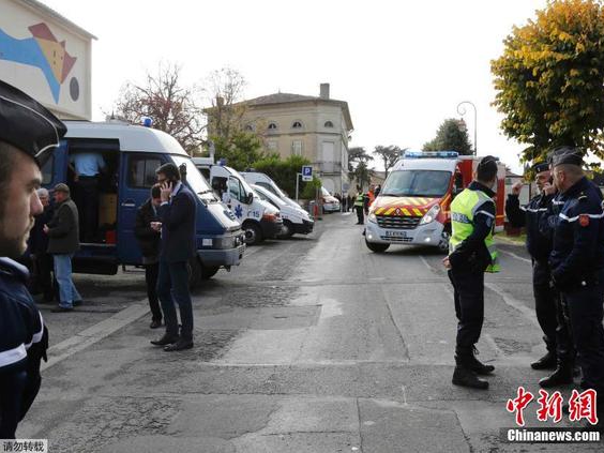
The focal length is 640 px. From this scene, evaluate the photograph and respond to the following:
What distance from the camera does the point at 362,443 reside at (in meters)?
4.12

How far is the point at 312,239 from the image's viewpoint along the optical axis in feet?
73.8

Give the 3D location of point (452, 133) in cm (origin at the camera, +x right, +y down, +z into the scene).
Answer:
(1404, -870, 6021)

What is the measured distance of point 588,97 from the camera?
15803mm

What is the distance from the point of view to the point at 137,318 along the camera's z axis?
8609 mm

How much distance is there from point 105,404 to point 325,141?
250ft

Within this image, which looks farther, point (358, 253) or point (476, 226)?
point (358, 253)

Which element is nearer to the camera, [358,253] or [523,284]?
[523,284]

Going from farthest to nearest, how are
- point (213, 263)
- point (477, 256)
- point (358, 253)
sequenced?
point (358, 253)
point (213, 263)
point (477, 256)

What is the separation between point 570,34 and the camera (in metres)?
15.8

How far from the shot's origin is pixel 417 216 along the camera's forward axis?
16.1 metres

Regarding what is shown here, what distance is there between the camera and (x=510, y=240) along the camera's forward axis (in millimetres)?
22654

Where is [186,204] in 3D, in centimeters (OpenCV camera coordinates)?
(-125, -24, 695)

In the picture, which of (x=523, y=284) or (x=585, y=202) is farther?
(x=523, y=284)

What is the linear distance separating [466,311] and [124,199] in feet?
23.3

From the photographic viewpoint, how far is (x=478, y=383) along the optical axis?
5.27 meters

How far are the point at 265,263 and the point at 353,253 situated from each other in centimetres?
328

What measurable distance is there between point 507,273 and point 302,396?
8.88 meters

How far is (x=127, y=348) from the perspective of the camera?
6916 millimetres

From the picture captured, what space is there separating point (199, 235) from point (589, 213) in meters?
7.39

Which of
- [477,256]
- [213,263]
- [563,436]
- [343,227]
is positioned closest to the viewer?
[563,436]

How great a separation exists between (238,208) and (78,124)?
8.43 m

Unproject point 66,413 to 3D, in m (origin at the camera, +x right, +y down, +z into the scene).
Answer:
(-1.76, 1.40, 4.77)
